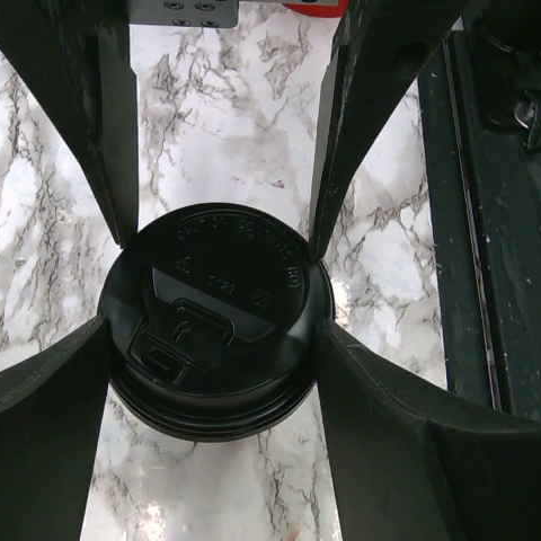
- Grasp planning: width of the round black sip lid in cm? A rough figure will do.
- 7 cm
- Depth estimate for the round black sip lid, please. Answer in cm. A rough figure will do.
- 15 cm
